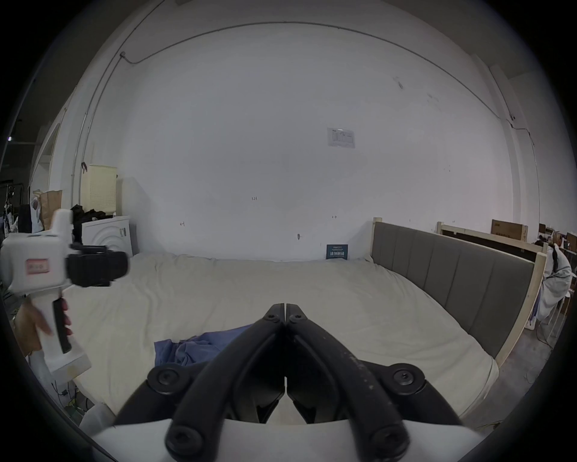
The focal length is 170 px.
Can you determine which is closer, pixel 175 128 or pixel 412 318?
pixel 412 318

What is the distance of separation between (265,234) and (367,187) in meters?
0.89

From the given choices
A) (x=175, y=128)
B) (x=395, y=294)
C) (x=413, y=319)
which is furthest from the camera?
(x=175, y=128)

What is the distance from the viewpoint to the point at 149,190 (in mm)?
1209

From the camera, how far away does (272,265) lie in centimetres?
111.9

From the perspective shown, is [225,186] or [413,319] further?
[225,186]

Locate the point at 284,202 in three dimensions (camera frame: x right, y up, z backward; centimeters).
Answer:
(-2.8, 21.2, -125.0)

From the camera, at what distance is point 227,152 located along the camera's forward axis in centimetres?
118.4

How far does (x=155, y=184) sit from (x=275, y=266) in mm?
1296

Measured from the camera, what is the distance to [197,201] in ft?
4.05

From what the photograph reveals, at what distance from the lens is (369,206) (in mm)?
1260

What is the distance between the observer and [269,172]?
1216 millimetres

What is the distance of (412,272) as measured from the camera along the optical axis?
2.280 ft

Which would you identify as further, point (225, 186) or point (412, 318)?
point (225, 186)

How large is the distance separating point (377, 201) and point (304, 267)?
2.617 ft

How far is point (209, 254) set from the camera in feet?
4.25

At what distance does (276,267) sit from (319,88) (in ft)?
4.87

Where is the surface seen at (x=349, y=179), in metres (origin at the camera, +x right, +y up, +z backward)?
(0.470, 0.400, -1.230)

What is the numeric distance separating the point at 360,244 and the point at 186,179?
60.00 inches

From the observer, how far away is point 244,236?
1279 mm

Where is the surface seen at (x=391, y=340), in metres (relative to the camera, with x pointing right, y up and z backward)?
(0.321, -0.339, -0.400)

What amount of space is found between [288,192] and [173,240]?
1.07 m

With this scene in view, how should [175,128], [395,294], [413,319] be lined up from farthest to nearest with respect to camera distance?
[175,128], [395,294], [413,319]
